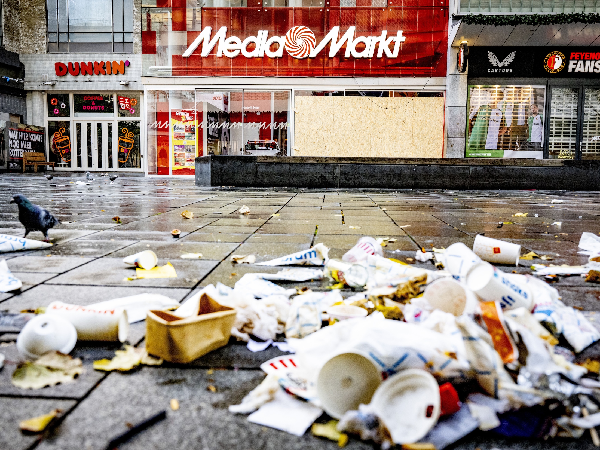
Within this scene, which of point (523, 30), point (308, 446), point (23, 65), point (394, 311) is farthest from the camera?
point (23, 65)

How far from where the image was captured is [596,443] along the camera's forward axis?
105 cm

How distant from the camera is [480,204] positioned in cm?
681

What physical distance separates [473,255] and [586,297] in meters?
0.54

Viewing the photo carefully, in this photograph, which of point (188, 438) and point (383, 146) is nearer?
point (188, 438)

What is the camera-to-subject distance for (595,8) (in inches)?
502

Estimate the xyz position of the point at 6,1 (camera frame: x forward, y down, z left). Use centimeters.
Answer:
(2160, -1032, 1354)

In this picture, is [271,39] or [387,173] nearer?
[387,173]

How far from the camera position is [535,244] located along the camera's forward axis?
3542 mm

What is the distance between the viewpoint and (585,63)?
1372cm

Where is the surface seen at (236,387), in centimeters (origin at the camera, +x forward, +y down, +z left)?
(131, 46, 18)

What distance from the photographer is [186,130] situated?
15210 mm

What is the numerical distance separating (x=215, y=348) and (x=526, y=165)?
10.7 m

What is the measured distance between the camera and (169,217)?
5.12 meters

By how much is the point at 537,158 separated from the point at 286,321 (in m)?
14.7

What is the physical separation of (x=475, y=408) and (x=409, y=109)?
46.4ft

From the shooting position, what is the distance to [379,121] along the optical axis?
47.8 feet

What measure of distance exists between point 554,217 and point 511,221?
818 mm

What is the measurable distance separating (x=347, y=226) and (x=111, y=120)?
21062mm

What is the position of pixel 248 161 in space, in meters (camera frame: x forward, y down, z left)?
(10.95, -1.48, 1.20)

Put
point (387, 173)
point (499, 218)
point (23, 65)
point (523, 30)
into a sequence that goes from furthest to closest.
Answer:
point (23, 65) → point (523, 30) → point (387, 173) → point (499, 218)

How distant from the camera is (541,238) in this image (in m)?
3.84

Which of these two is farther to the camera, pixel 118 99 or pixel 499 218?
pixel 118 99
